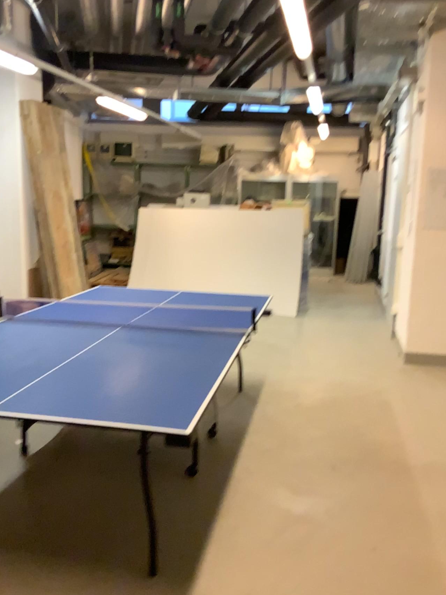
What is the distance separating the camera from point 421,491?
9.93 feet

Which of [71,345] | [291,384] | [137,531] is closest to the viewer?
[137,531]

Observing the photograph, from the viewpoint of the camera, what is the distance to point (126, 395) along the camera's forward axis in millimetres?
2197

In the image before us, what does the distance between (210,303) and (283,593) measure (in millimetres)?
1662

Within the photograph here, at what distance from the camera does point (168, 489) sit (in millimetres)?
2950

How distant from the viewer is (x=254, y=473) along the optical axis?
3142mm

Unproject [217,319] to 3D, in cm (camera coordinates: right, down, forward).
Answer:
(-3, 13, 314)

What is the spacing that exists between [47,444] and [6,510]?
71 centimetres

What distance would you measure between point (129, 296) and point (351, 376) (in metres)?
2.20

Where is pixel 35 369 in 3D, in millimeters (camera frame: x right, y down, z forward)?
(-848, 324, 2498)

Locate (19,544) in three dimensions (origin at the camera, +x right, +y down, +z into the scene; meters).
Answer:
(-0.90, 1.09, 2.47)

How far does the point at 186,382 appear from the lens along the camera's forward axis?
2.36 metres

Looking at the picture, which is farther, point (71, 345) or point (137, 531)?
point (71, 345)

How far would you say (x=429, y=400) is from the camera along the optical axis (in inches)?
176

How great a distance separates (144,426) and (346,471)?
5.45 feet

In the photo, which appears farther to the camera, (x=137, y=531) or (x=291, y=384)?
(x=291, y=384)

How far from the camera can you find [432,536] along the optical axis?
2622 millimetres

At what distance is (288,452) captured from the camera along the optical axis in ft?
11.2

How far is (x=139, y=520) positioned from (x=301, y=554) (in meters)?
0.77

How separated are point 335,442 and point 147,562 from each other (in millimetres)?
1630

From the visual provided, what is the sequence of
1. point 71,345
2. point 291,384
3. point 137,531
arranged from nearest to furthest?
1. point 137,531
2. point 71,345
3. point 291,384

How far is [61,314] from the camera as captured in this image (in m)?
3.27
